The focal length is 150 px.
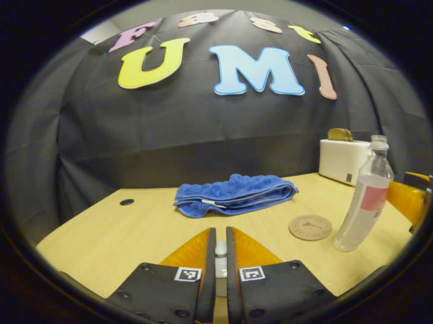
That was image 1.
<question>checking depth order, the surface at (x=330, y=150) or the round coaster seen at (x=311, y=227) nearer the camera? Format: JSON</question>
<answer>{"estimate": "round coaster seen at (x=311, y=227)"}</answer>
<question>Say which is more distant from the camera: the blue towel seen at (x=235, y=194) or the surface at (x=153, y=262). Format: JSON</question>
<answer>{"estimate": "blue towel seen at (x=235, y=194)"}</answer>
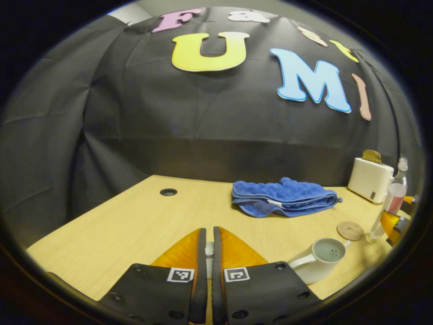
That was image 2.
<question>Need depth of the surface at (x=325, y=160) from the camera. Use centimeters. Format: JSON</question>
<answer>{"estimate_cm": 48.7}</answer>
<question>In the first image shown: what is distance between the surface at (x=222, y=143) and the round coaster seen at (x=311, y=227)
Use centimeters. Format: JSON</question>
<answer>{"estimate_cm": 42.0}</answer>
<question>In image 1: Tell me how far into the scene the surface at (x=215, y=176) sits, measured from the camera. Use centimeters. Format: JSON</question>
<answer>{"estimate_cm": 55.9}</answer>
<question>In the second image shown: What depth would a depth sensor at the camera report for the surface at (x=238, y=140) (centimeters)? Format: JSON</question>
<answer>{"estimate_cm": 51.3}</answer>
